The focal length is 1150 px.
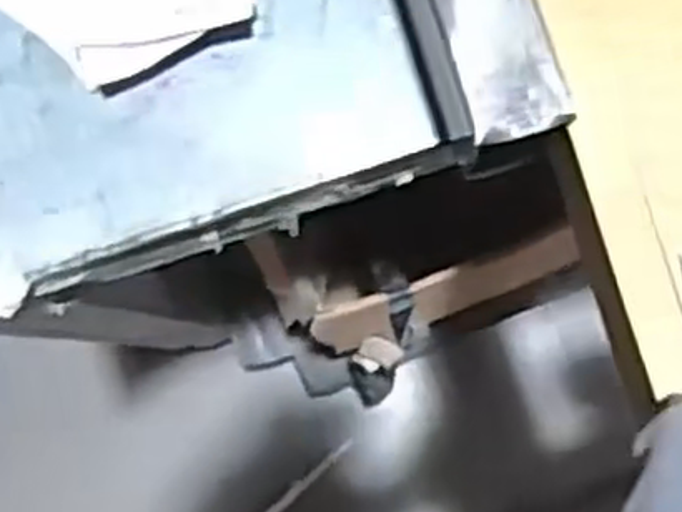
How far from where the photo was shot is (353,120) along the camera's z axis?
49.1cm

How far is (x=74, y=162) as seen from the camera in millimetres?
496

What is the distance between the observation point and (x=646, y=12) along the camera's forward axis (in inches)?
16.83

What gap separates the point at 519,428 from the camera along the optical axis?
1313mm

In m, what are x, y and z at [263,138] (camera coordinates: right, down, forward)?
(-0.033, -0.051, 0.492)

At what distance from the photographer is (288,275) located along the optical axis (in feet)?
2.841

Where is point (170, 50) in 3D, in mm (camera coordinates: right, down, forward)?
(-73, -88, 489)

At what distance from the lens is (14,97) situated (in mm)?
500

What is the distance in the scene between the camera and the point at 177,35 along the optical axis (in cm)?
48.8

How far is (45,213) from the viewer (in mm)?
494

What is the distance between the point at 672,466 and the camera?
37.9 cm

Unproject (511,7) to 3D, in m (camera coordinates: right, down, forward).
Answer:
(0.063, -0.092, 0.415)
